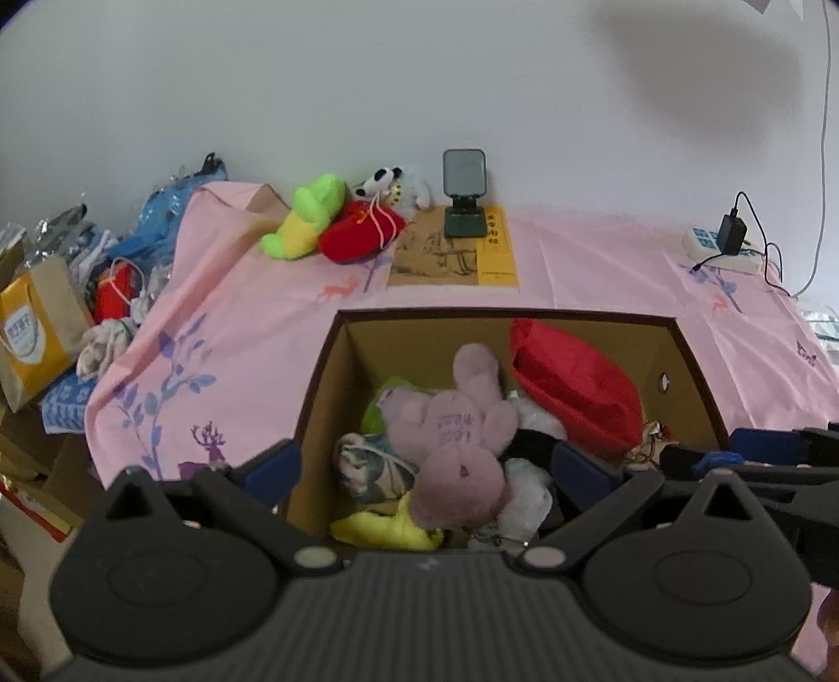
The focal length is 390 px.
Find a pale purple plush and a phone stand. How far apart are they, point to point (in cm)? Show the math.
Pale purple plush: at (456, 446), depth ≈ 25.9 cm
Phone stand: at (464, 196), depth ≈ 59.6 cm
Gap in the image plane ≈ 31.2 cm
Depth gap = 59.6 - 25.9 = 33.7 cm
Straight-line distance = √(gap in the image plane² + depth gap²) = √(31.2² + 33.7²) = 45.9 cm
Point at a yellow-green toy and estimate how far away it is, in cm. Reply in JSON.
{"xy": [388, 528], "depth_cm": 27.4}
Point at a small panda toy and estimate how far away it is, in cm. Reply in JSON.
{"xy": [382, 181], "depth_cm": 59.9}
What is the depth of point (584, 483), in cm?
10.7
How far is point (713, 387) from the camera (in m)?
0.382
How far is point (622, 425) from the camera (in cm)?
27.2
